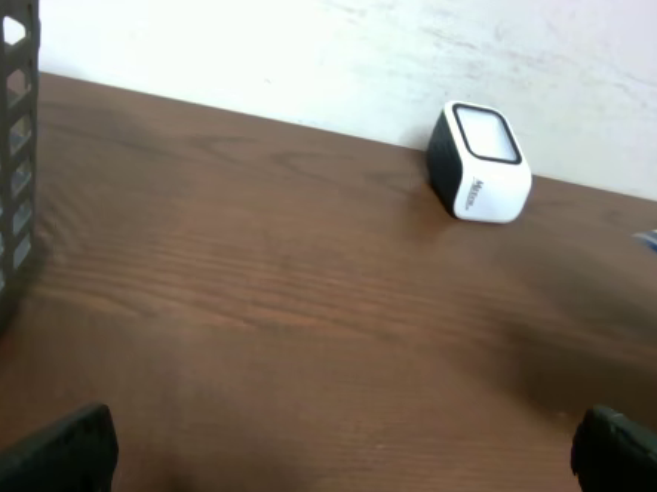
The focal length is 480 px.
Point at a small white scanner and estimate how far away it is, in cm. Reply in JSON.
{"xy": [481, 177], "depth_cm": 48.4}
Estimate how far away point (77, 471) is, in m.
0.083
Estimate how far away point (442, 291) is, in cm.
40.8
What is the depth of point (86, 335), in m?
0.281
